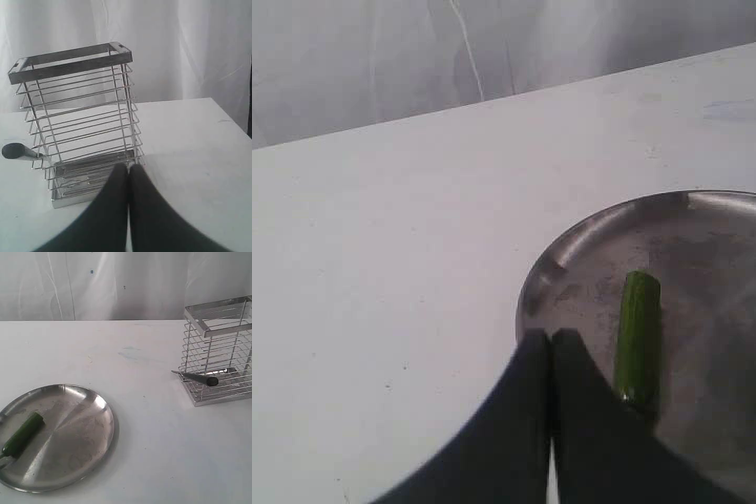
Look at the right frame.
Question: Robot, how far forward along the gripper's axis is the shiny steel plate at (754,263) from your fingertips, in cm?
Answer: The shiny steel plate at (754,263): 21.9 cm.

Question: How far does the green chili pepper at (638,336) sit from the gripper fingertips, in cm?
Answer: Looks like 18.0 cm.

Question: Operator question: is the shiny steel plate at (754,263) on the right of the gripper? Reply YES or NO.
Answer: YES

